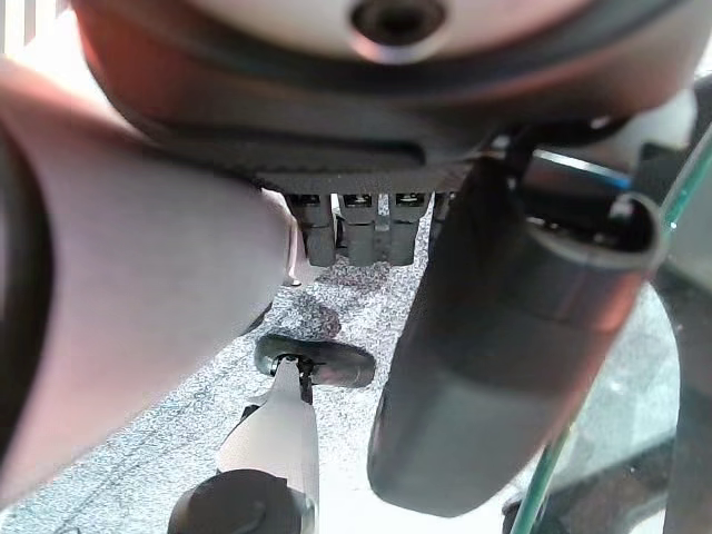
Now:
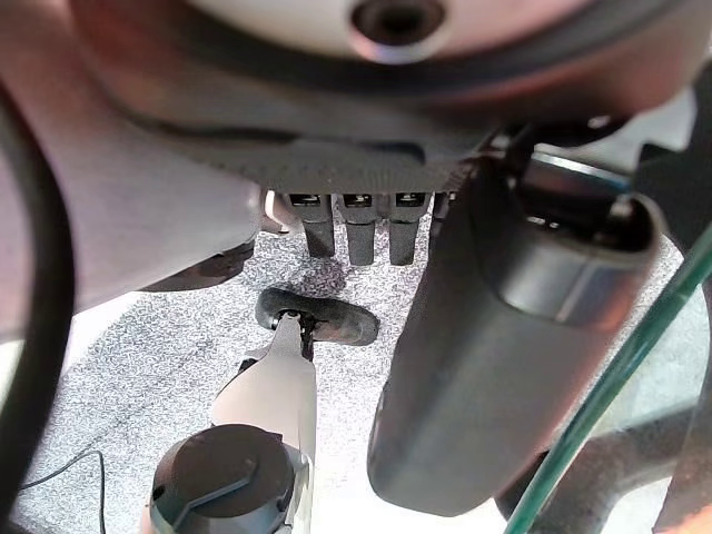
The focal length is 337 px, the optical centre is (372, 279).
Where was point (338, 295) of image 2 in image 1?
[334, 337]
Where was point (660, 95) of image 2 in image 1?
on the gripper
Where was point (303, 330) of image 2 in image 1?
[301, 374]
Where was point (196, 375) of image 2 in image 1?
[193, 428]
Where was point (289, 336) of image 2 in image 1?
[289, 380]
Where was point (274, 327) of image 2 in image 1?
[273, 373]
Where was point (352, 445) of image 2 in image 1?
[354, 496]
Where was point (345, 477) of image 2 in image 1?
[349, 533]
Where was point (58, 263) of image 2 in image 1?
moved
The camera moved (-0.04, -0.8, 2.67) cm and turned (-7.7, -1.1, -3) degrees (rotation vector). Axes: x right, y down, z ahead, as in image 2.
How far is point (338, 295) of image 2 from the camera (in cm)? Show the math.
Match in image 1: (334, 337)
Lens distortion: small
Corrected for the turn = (334, 337) rotated by (7.7, 1.1, 3) degrees = (339, 289)
Parallax in y = 289 - 295 = -6 px, too small to triangulate
Depth by eye: about 56.8 cm
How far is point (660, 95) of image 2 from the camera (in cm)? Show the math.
Match in image 1: it moves with the camera, so can't triangulate
Depth by eye: about 4.6 cm
